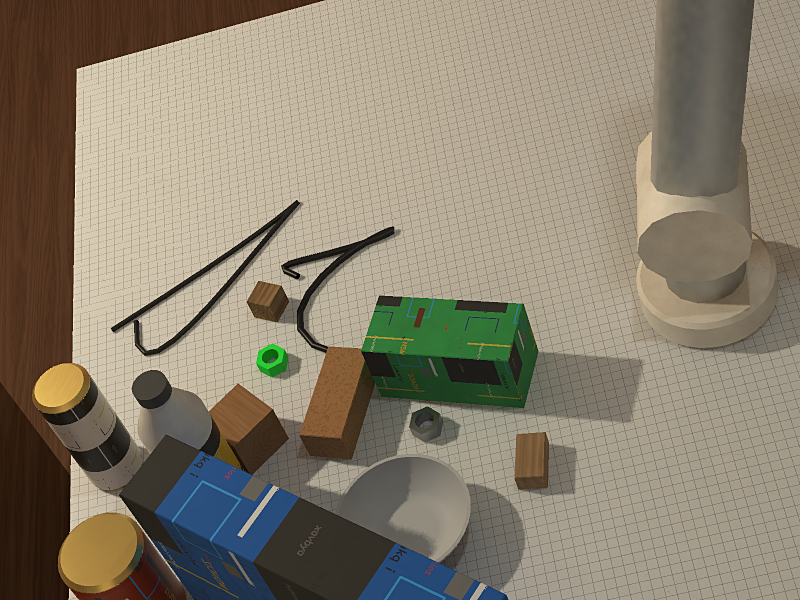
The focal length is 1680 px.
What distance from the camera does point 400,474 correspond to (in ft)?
4.723

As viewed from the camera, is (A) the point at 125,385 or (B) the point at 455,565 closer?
(B) the point at 455,565

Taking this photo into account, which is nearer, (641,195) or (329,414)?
(641,195)

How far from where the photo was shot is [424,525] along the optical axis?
142.0 centimetres

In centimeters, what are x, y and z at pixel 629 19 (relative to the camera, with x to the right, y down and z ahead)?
(23.8, -29.1, 173.8)

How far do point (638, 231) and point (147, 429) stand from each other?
437 millimetres

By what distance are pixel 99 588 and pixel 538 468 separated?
37.3 centimetres

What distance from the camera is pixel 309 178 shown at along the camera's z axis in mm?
1713

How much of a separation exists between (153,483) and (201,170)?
56.5cm

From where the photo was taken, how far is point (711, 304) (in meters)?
1.447

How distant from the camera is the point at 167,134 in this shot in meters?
1.807

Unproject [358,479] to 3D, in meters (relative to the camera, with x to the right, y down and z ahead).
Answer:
(-0.035, 0.153, 1.431)

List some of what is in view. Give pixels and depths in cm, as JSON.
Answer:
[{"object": "box", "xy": [451, 350], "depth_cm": 143.9}]

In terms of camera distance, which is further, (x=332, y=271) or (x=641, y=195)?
(x=332, y=271)

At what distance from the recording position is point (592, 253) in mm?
1560

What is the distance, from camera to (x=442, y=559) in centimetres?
136.4

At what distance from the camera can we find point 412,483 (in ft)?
4.722

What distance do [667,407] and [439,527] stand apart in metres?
0.221
